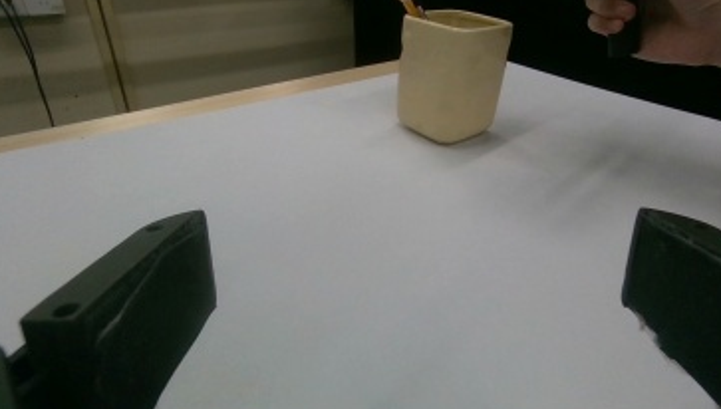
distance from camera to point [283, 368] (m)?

about 0.208 m

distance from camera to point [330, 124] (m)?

about 0.451 m

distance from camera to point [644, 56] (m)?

about 0.373 m

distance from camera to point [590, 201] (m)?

about 0.343 m

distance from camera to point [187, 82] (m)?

about 1.504 m

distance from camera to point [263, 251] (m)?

about 0.279 m

